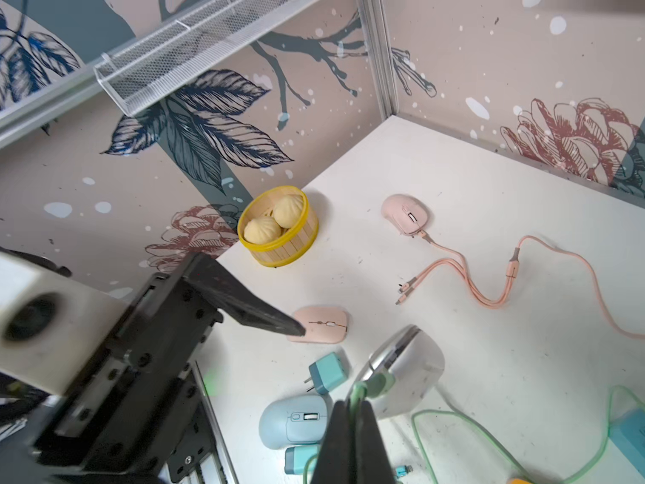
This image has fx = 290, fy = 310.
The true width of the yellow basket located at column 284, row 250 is 15.0 centimetres.
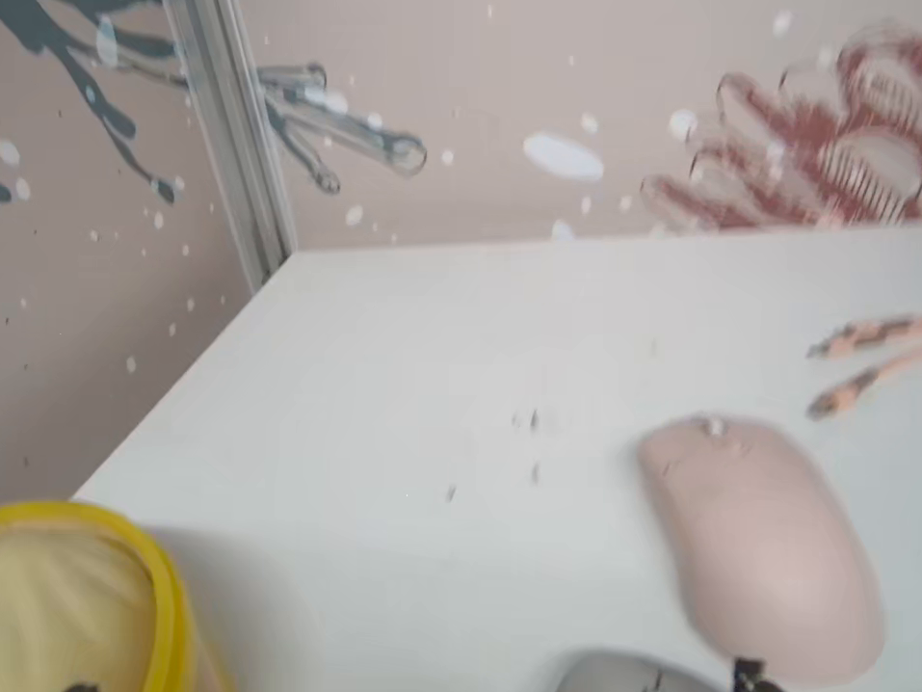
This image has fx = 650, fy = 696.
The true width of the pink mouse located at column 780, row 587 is 5.7 centimetres.
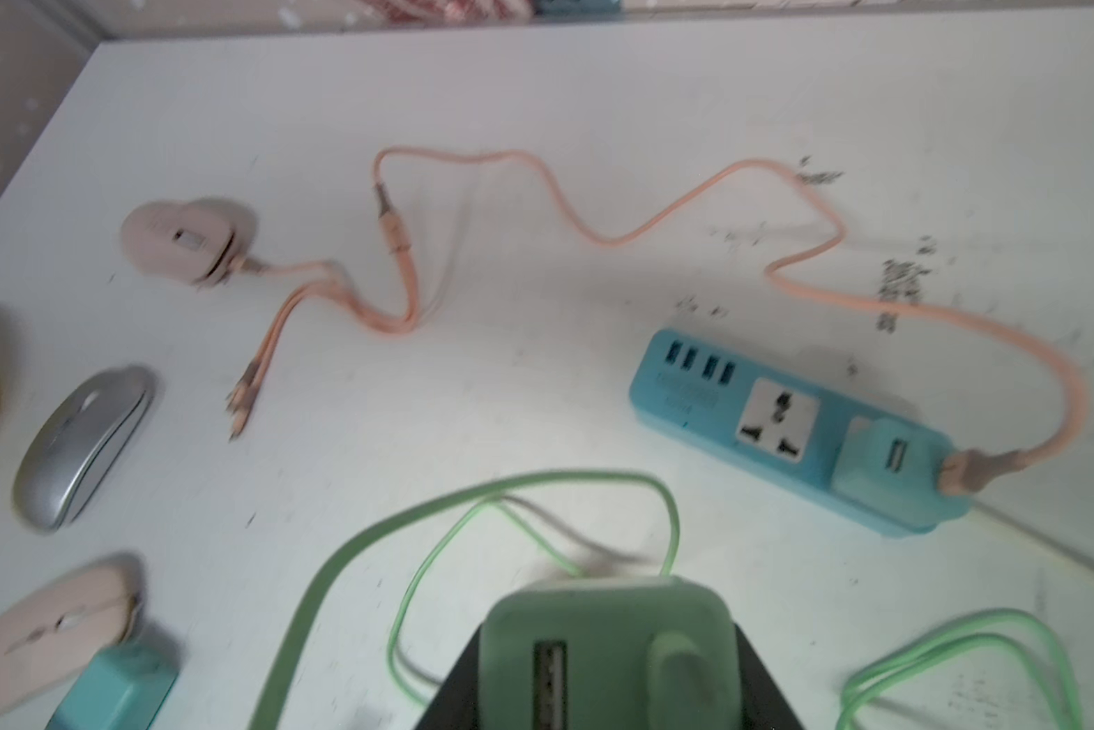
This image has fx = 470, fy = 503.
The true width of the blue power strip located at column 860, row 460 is 5.2 centimetres.
